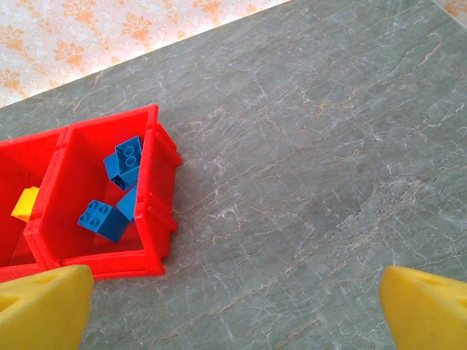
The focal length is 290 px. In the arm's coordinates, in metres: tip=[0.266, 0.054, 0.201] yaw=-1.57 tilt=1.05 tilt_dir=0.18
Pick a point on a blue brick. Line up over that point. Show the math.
Blue brick: pixel (101, 219)
Where the gripper would land: (300, 325)
Offset right in the picture ≈ -0.196 m
Offset up in the picture ≈ 0.103 m
Picture right, in the arm's axes = (cos(yaw), sin(yaw)) = (cos(-1.57), sin(-1.57)) = (0.001, -1.000)
Picture up, in the arm's axes = (-sin(yaw), cos(yaw)) = (1.000, 0.001)
Move = offset right × picture right + offset up × picture up = -0.196 × (0.001, -1.000) + 0.103 × (1.000, 0.001) = (0.103, 0.196) m
Target = tip + move = (0.266, 0.054) + (0.103, 0.196) = (0.369, 0.250) m
Length of the move = √(0.103² + 0.196²) = 0.221 m
Lined up before the move (within 0.02 m)? 0.221 ≥ 0.02, so no
